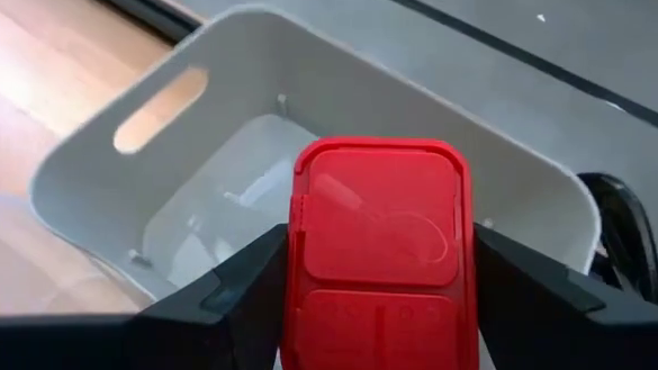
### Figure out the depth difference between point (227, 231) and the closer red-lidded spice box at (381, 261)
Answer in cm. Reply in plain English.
by 12.4 centimeters

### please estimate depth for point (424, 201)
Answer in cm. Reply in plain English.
9.2 centimeters.

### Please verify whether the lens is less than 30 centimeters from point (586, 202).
Yes.

